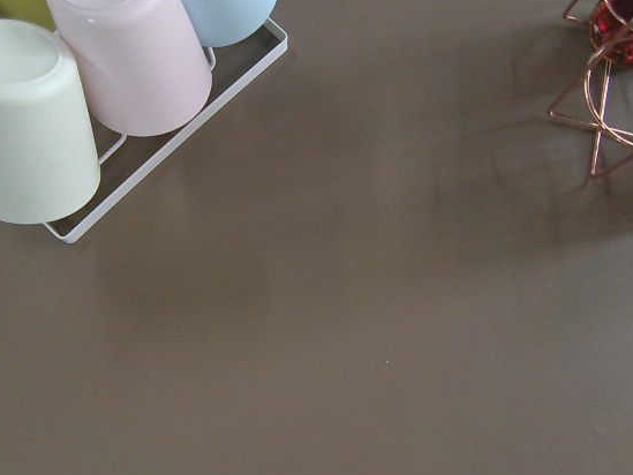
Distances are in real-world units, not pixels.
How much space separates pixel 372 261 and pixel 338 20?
0.203 metres

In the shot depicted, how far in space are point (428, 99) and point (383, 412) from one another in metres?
0.242

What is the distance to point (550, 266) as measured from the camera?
15.69 inches

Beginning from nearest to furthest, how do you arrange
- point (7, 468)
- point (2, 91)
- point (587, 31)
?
point (2, 91) < point (7, 468) < point (587, 31)

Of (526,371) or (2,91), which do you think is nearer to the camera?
(2,91)

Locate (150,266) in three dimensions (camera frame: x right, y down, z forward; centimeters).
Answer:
(-12.5, 2.2, 39.9)

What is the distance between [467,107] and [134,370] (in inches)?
12.69

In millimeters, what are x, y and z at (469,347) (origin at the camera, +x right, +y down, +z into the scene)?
(111, 80, 389)

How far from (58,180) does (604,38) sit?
42.0 cm

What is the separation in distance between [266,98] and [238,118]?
28mm

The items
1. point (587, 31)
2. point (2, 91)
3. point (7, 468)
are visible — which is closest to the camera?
point (2, 91)

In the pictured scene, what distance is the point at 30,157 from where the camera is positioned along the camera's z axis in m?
0.287

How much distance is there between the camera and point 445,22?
45.0 centimetres

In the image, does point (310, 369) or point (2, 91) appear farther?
point (310, 369)

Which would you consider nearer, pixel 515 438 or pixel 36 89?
pixel 36 89

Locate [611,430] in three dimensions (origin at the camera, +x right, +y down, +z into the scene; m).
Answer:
(0.204, 0.133, 0.370)

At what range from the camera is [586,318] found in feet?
1.276

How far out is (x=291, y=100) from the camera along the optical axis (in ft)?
1.410

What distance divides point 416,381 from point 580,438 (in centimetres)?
11.8

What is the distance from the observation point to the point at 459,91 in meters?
0.433

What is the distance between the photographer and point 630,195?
0.417 meters

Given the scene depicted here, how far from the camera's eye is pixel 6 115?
26.7cm

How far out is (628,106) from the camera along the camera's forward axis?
436 mm
